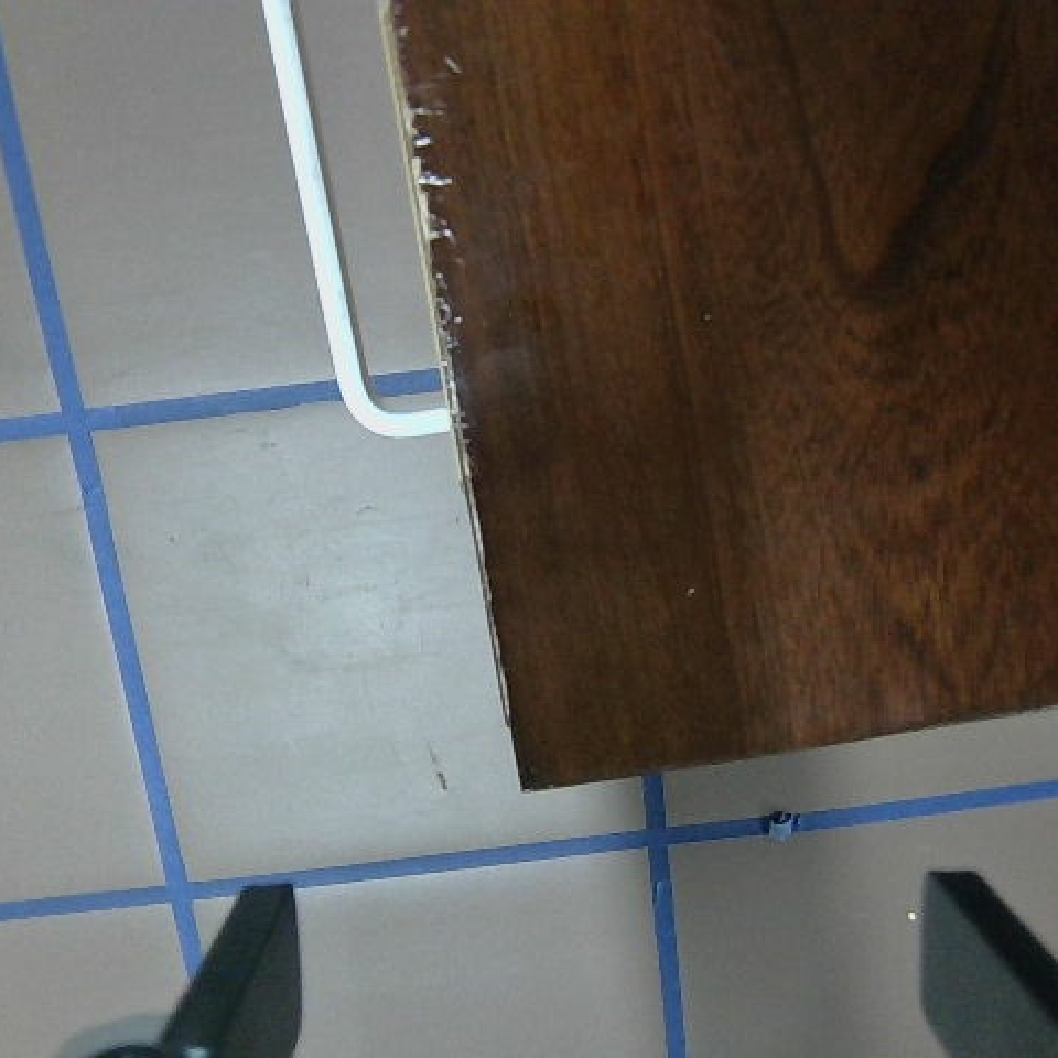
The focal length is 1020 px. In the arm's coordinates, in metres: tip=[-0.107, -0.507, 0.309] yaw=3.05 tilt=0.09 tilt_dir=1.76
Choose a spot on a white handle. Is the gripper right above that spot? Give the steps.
White handle: at (393, 424)
Where the gripper would land: (564, 675)
Gap right in the picture ≈ -0.047 m
Gap up in the picture ≈ 0.061 m
Picture right, in the arm's axes = (cos(yaw), sin(yaw)) = (cos(3.05), sin(3.05)) = (-0.996, 0.091)
Picture up, in the arm's axes = (-sin(yaw), cos(yaw)) = (-0.091, -0.996)
Move = gap right × picture right + gap up × picture up = -0.047 × (-0.996, 0.091) + 0.061 × (-0.091, -0.996) = (0.041, -0.065) m
New position = tip + move = (-0.107, -0.507) + (0.041, -0.065) = (-0.066, -0.572) m
Distance to move = √(0.041² + (-0.065)²) = 0.077 m
Lined up (within 0.02 m)? 0.077 ≥ 0.02, so no
